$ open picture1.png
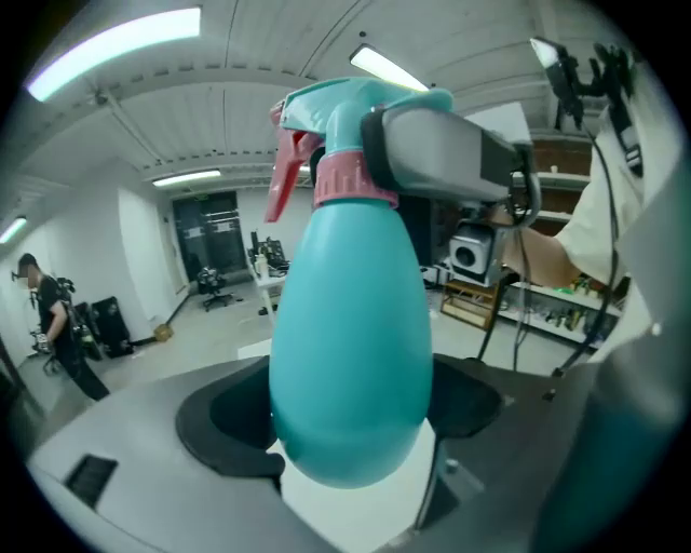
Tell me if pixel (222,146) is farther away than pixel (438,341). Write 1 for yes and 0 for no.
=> 1
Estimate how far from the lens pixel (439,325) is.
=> 1.99m
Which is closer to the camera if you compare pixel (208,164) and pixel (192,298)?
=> pixel (208,164)
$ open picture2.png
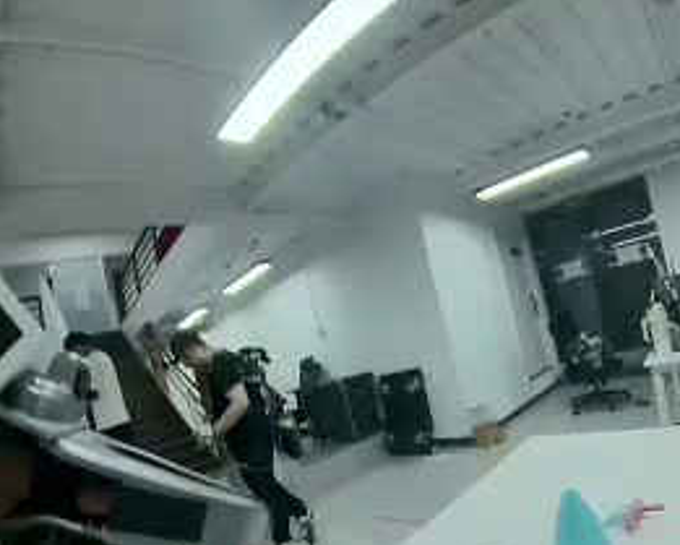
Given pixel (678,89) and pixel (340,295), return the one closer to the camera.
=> pixel (678,89)
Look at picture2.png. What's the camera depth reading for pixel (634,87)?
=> 2.98m
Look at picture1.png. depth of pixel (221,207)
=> 3.79m
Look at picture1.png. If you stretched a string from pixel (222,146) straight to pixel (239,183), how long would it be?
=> 1.72m
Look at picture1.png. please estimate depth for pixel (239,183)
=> 3.59m
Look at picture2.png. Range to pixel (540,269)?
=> 4.77m
